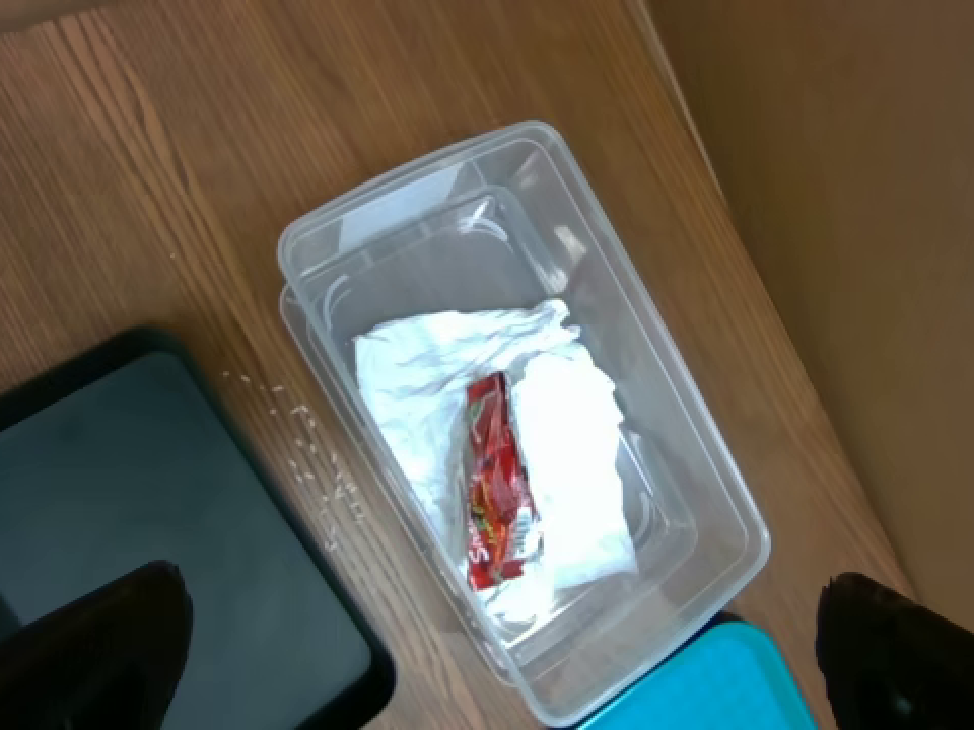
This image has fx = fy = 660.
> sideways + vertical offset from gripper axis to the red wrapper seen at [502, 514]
left by 0.4 centimetres, down by 19.2 centimetres
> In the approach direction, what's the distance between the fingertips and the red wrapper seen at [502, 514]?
~25.9 centimetres
